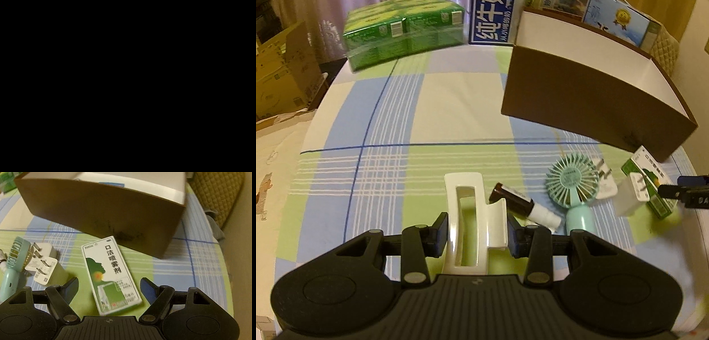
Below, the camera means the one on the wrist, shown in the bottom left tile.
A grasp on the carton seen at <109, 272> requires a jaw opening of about 5.5 cm.
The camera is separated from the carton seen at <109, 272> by 18.0 cm.
